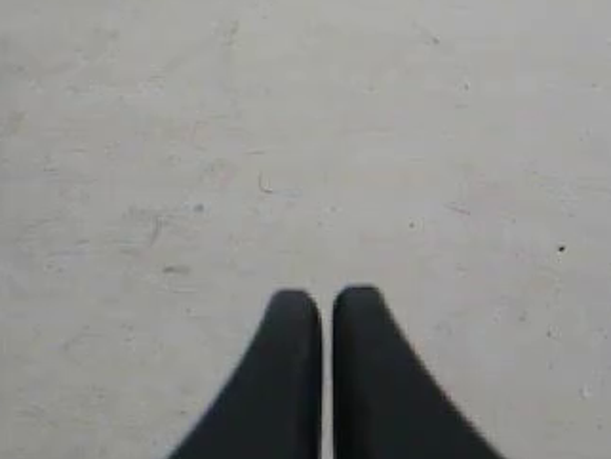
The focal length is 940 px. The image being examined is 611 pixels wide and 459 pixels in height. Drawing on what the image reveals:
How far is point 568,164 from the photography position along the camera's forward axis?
0.398 meters

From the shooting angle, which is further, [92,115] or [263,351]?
[92,115]

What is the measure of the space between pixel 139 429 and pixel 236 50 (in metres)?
0.229

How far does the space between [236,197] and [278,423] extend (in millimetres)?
318

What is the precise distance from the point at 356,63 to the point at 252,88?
0.055m

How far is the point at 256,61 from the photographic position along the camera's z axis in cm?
47.8

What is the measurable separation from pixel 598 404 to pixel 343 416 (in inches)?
9.25

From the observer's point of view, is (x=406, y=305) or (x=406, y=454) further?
(x=406, y=305)

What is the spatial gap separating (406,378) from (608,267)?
279 mm

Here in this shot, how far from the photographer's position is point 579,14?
48.4 centimetres

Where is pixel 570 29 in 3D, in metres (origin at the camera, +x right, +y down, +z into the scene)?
(0.137, -0.103, 0.474)

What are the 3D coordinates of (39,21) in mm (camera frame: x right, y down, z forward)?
(-151, -118, 528)

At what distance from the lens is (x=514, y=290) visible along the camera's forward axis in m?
0.350

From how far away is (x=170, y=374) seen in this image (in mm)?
339

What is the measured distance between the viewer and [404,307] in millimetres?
349

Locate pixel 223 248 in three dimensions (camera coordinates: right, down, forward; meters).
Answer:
(-0.033, 0.007, 0.381)

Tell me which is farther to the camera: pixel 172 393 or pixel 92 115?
pixel 92 115

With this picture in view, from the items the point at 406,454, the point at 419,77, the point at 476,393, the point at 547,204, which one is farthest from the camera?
the point at 419,77

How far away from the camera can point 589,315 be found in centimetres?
33.9

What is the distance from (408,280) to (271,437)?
27.7 cm

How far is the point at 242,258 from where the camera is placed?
376 mm

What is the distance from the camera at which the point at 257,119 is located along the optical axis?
443 mm

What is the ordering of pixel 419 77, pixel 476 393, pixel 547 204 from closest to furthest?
1. pixel 476 393
2. pixel 547 204
3. pixel 419 77
